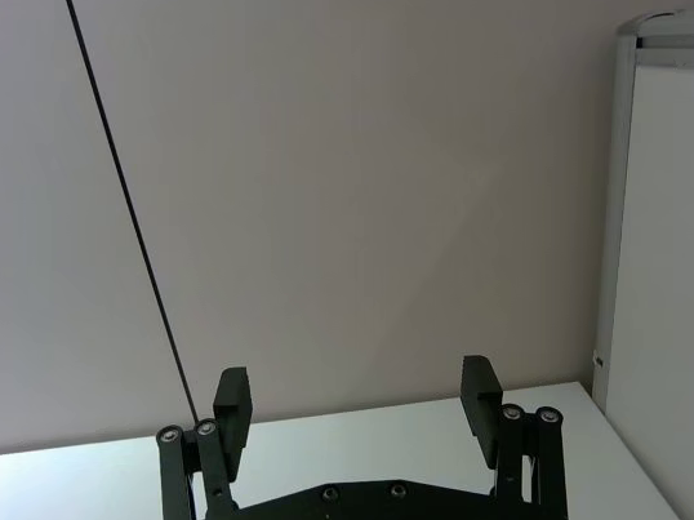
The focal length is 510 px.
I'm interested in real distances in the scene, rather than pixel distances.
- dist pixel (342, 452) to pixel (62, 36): 44.8 cm
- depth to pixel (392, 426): 53.1 cm
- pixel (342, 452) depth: 50.8 cm
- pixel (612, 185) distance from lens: 42.8 cm
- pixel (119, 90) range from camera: 41.8 cm
